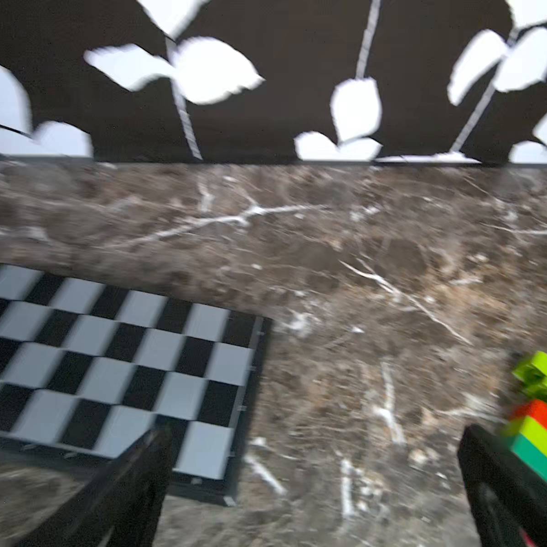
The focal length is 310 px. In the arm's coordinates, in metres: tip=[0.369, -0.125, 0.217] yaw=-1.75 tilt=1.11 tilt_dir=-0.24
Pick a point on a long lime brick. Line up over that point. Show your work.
Long lime brick: pixel (532, 452)
Spot straight below the gripper: (283, 482)
Error right in the image ≈ 0.213 m
Error up in the image ≈ 0.019 m
Image right, in the arm's axes = (cos(yaw), sin(yaw)) = (cos(-1.75), sin(-1.75)) = (-0.178, -0.984)
Image up, in the arm's axes = (-sin(yaw), cos(yaw)) = (0.984, -0.178)
Move = error right * image right + error up * image up = 0.213 * (-0.178, -0.984) + 0.019 * (0.984, -0.178) = (-0.019, -0.213) m
New position = tip + move = (0.369, -0.125) + (-0.019, -0.213) = (0.350, -0.338) m
Length of the move = sqrt((-0.019)^2 + (-0.213)^2) = 0.214 m
Already lined up (within 0.02 m)? 0.214 >= 0.02, so no
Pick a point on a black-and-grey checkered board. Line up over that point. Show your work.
Black-and-grey checkered board: pixel (67, 361)
Spot straight below the gripper: (283, 482)
Error right in the image ≈ -0.188 m
Error up in the image ≈ 0.078 m
Image right, in the arm's axes = (cos(yaw), sin(yaw)) = (cos(-1.75), sin(-1.75)) = (-0.178, -0.984)
Image up, in the arm's axes = (-sin(yaw), cos(yaw)) = (0.984, -0.178)
Move = error right * image right + error up * image up = -0.188 * (-0.178, -0.984) + 0.078 * (0.984, -0.178) = (0.110, 0.171) m
New position = tip + move = (0.369, -0.125) + (0.110, 0.171) = (0.479, 0.046) m
Length of the move = sqrt(0.110^2 + 0.171^2) = 0.203 m
Already lined up (within 0.02 m)? 0.203 >= 0.02, so no
